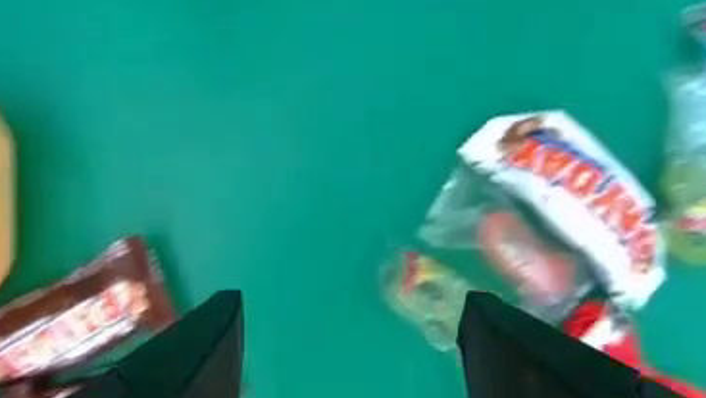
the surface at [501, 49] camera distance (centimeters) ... 28.3
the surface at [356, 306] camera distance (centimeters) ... 27.1
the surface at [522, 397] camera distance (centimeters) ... 8.2
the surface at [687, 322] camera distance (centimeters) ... 28.4
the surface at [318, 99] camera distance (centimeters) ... 27.4
